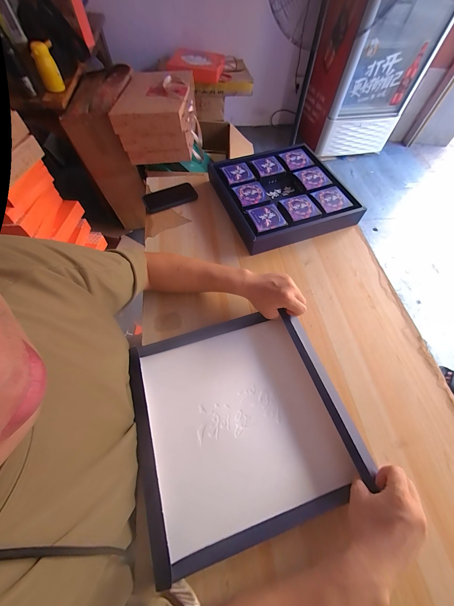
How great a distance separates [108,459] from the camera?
29.7 centimetres

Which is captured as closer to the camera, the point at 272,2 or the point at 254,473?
the point at 254,473

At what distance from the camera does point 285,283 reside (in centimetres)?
47.6

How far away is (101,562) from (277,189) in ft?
2.751

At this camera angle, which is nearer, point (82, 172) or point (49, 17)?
point (49, 17)

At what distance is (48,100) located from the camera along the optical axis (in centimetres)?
101.3

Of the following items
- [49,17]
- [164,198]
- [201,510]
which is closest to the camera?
[201,510]

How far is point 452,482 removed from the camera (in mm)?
413

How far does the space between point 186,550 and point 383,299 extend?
2.050 ft

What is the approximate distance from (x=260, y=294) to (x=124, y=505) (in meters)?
0.389

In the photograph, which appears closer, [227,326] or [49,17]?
[227,326]

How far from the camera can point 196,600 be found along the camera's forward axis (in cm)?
32.9

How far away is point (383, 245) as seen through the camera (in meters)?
1.783

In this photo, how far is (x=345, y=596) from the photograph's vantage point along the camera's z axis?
0.911 feet

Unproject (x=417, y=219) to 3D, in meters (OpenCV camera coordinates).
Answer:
(1.546, -0.673, 1.959)

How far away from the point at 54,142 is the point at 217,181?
6.428ft

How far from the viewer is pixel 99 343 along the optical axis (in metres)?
0.328

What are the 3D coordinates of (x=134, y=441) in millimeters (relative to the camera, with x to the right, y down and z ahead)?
(-147, 218, 375)

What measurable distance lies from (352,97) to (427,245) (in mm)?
1335

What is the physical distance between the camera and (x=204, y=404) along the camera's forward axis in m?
0.451

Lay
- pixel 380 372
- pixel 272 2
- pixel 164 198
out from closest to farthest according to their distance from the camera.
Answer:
pixel 380 372
pixel 164 198
pixel 272 2

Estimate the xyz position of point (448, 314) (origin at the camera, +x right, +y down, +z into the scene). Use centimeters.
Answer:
(140.6, 7.1, 154.2)

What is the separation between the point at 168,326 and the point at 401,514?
465 mm
